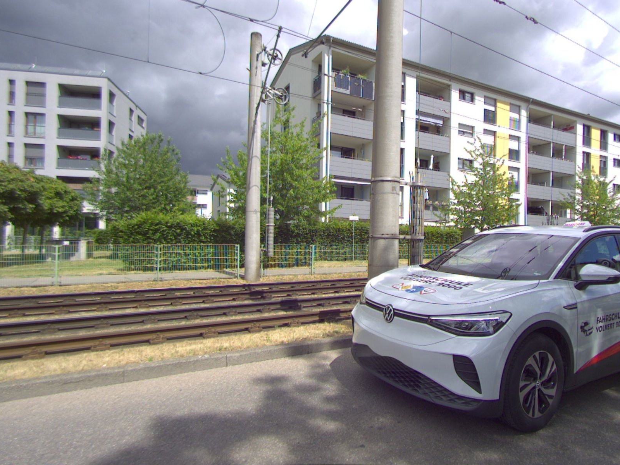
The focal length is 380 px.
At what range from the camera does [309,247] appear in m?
14.1

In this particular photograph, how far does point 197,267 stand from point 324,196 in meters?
7.34

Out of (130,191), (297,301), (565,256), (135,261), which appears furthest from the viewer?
(130,191)

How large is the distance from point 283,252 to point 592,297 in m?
13.8

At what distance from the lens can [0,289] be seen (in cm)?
993

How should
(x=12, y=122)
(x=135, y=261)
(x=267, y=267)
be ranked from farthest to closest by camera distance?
(x=12, y=122)
(x=135, y=261)
(x=267, y=267)

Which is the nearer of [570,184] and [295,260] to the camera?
[295,260]

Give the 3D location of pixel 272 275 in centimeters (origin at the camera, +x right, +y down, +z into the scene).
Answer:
(-128, 143, 1316)

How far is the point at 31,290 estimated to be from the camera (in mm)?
10058

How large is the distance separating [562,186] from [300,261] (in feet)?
114

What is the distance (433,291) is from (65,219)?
884 inches

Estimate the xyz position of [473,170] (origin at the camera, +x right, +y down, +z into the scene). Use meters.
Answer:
(11.31, -4.10, 25.66)

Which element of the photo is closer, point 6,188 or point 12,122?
point 6,188

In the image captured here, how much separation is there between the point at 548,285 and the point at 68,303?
28.7 ft

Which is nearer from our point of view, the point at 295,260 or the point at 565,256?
the point at 565,256

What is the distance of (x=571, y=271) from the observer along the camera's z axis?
131 inches

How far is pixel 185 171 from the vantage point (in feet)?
79.2

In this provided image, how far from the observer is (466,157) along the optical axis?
31.2 m

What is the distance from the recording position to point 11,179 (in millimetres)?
15956

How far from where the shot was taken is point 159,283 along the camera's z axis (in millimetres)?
11362

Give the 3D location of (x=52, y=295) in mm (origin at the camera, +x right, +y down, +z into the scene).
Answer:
(-6039, 1416, 9410)

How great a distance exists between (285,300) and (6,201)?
45.2 feet

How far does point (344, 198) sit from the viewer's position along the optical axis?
26112 millimetres
